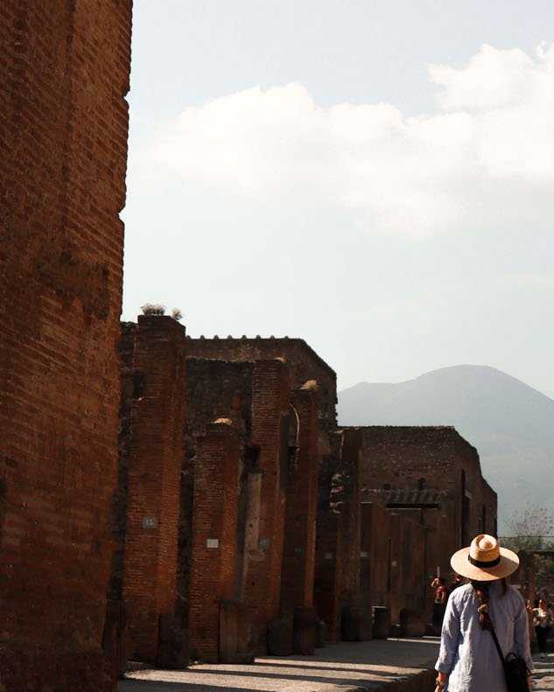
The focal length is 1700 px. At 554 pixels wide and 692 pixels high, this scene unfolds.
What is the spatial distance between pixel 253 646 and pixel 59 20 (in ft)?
51.8

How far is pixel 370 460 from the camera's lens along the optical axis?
5280cm

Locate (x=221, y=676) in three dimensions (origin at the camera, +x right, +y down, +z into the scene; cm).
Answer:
(-54, 328, 1743)

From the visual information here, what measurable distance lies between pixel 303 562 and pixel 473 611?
17.1 m

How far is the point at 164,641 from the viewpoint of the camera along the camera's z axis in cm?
1872

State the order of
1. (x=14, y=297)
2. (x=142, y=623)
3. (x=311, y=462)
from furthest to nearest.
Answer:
(x=311, y=462) → (x=142, y=623) → (x=14, y=297)

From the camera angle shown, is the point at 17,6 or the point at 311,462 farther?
the point at 311,462

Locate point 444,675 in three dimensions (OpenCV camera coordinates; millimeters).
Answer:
(887, 1736, 9146)

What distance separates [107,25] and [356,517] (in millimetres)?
22164

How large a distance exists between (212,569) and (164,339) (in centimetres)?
318

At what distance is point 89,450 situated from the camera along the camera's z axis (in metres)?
8.69

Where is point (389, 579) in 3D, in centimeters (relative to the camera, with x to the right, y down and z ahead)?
(242, 497, 3687)

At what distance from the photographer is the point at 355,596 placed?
31073 millimetres

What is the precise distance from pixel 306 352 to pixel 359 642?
12955mm

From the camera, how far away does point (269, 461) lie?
25.0 m

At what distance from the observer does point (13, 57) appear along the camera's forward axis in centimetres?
776

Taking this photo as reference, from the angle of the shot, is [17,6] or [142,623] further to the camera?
[142,623]

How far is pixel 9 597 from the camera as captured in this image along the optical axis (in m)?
7.55

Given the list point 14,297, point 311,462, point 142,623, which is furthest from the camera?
point 311,462

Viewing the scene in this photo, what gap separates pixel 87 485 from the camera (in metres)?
8.64

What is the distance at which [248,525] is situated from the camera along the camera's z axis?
24.6 metres

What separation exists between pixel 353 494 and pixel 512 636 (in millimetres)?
21346

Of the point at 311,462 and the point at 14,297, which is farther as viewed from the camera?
the point at 311,462
